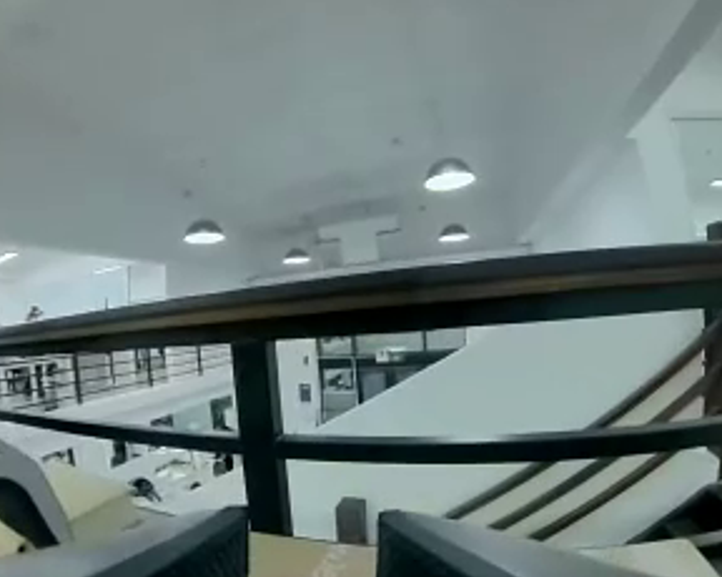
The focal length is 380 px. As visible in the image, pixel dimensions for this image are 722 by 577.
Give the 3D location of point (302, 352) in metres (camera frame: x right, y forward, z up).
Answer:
(-0.992, 6.276, -1.077)

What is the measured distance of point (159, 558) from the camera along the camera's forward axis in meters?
0.063

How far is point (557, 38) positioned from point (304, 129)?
275.1cm

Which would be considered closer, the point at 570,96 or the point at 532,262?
the point at 532,262

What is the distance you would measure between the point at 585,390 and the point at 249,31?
11.647 feet

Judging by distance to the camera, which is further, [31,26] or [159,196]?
[159,196]

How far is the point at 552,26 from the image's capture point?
268.5 cm

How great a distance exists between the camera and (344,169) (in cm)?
518.7

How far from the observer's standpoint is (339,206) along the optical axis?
597.8cm

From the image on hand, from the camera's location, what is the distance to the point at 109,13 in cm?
234.1

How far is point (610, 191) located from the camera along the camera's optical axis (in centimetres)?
313.0

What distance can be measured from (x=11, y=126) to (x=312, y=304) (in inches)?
196.73

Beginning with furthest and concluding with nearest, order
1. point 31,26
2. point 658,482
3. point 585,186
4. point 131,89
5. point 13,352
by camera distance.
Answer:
point 585,186 > point 131,89 > point 31,26 > point 658,482 > point 13,352

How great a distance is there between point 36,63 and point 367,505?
4.555m

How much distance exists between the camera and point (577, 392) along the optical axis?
1.711 m

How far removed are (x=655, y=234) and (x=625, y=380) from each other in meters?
1.478

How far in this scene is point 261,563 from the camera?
11.77 inches

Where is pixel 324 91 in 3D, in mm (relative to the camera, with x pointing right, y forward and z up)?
(-341, 3710, 2031)

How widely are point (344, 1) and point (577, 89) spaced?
1.946 metres

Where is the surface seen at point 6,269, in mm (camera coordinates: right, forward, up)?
(-5086, 4155, 398)

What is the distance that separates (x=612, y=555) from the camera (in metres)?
0.261

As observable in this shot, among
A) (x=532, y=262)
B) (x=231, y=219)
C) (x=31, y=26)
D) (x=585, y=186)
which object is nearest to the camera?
(x=532, y=262)

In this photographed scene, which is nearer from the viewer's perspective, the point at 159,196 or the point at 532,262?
the point at 532,262
